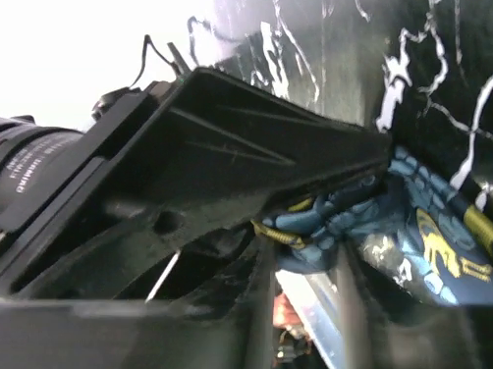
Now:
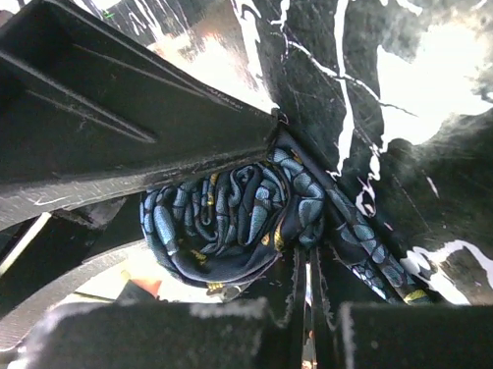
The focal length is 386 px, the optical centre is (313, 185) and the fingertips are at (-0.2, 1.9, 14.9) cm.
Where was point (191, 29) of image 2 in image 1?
[326, 88]
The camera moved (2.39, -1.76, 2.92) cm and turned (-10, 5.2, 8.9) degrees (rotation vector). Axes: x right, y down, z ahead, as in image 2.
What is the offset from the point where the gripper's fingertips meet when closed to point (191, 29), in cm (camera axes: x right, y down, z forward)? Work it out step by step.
Same point in image 1: (326, 88)
Lens distortion: small
With the camera's turn undone = (326, 88) rotated by (10, -5.2, -8.9) degrees = (269, 14)
Disparity in x = 269 - 191 = 78 px
Pixels from centre = 269 - 313 = -44 px
Depth = (focal length * move right - pixels from centre * move ahead) / disparity = (386 * 2.39 - (-44) * 2.92) / 78 = (922.54 - (-128.48)) / 78 = 1051.02 / 78 = 13.5 cm
Right of the camera = (x - centre x) * depth / focal length = (191 - 313) * 13.5 / 386 = -4.3 cm
Down from the camera = (y - centre y) * depth / focal length = (29 - 185) * 13.5 / 386 = -5.5 cm
Offset = (right, down, depth) - fingertips = (-4.3, -5.5, 13.5) - (-0.2, 1.9, 14.9) = (-4.1, -7.4, -1.4) cm
Would the fingertips close on that exact spot? no
